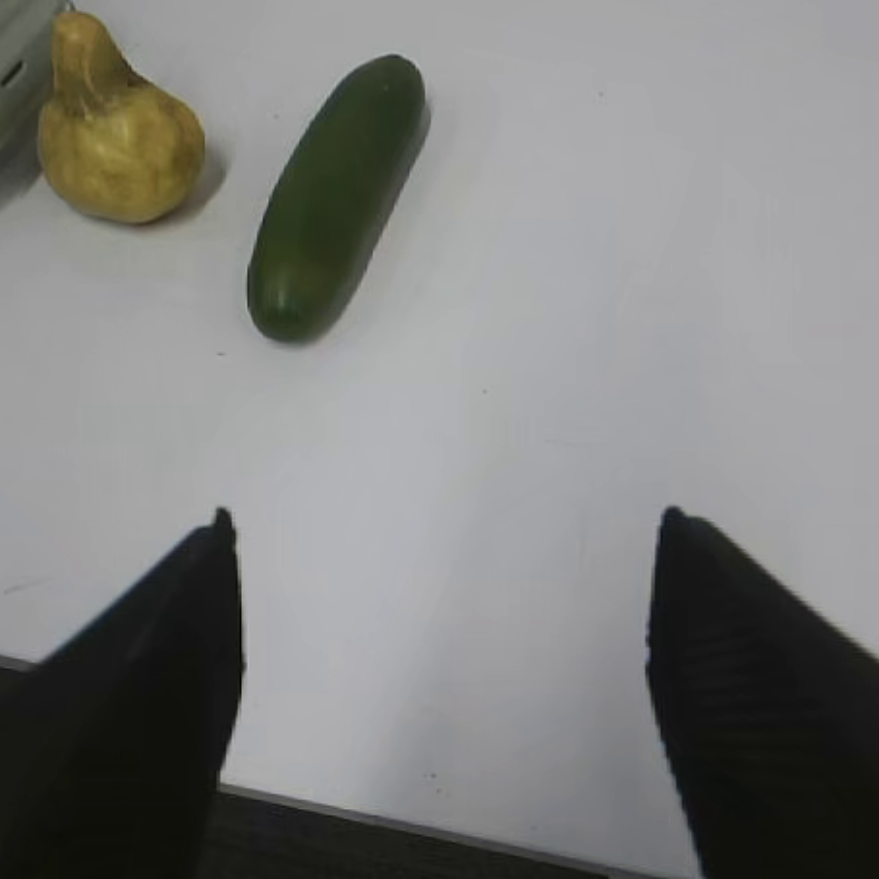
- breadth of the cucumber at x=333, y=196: 5.5 centimeters
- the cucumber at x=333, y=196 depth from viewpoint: 41.8 centimeters
